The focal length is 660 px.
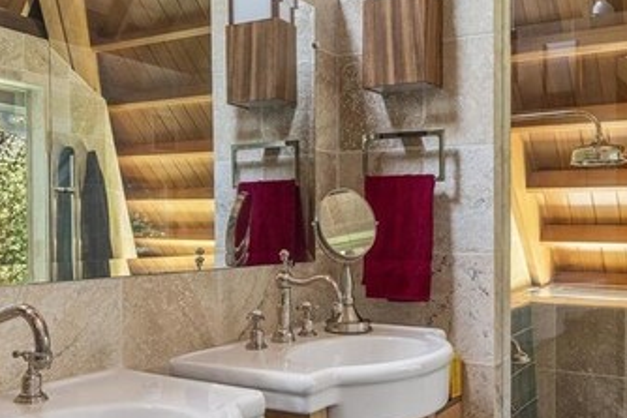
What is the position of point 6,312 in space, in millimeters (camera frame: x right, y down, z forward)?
(-466, 158, 1030)

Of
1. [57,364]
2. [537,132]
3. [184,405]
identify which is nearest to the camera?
[184,405]

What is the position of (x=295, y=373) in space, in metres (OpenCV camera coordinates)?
(-0.03, 0.32, 1.28)

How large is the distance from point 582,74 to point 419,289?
41.6 inches

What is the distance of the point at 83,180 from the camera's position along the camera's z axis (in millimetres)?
1397

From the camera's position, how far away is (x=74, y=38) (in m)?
1.41

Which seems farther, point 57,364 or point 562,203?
point 562,203

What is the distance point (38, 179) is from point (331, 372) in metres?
0.68

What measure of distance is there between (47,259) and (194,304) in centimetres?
39

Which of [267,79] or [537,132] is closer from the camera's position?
[267,79]

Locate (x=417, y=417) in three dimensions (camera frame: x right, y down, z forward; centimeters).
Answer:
(23, 45, 141)

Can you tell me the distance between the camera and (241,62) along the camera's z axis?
5.95 feet

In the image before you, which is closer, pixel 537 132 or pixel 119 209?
pixel 119 209

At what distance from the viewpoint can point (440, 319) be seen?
1981 mm

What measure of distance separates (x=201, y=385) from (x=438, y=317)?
999 mm

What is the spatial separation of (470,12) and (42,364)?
1500mm

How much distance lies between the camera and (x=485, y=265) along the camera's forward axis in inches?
75.4

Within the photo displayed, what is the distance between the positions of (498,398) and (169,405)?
46.6 inches

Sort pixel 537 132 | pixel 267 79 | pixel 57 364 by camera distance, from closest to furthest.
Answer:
pixel 57 364 < pixel 267 79 < pixel 537 132

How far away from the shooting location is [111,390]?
118 centimetres

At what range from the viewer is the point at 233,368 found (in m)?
1.33

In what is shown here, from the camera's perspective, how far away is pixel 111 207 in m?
1.44

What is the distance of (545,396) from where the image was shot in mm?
2370
